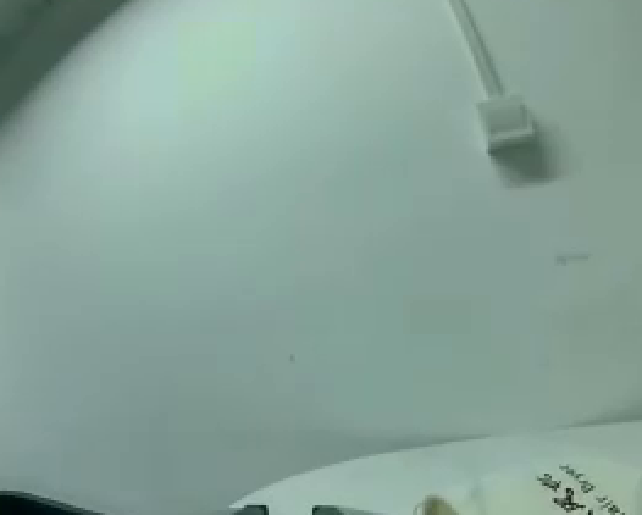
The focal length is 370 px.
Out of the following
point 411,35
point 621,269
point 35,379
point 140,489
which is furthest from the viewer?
point 35,379

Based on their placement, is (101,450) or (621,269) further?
(101,450)

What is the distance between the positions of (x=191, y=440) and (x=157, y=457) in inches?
6.38

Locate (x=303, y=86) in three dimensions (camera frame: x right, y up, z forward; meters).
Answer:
(-0.034, 0.383, 0.810)

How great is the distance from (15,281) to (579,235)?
1.76 metres

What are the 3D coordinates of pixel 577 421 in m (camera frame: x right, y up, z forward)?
(0.493, -0.288, 0.580)

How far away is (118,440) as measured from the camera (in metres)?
0.95

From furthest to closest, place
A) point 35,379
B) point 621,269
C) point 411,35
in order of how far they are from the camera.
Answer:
point 35,379
point 411,35
point 621,269

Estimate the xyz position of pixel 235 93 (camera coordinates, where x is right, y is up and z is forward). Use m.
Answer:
(-0.200, 0.401, 0.868)

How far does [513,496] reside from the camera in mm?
319

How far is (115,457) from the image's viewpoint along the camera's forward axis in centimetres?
95.7

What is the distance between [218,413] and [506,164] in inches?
33.12

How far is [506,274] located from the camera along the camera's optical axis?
0.65 m

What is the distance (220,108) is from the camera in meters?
0.88

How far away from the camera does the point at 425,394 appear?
683 mm

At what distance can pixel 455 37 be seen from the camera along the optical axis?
2.320 feet

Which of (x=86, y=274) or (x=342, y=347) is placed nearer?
(x=342, y=347)

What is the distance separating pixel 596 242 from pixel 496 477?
0.47m

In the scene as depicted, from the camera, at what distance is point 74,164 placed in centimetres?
106.6

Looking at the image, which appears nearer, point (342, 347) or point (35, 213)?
point (342, 347)

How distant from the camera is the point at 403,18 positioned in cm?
74.4

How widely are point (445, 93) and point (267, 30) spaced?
455 mm

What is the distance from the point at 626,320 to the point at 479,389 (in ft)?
1.00
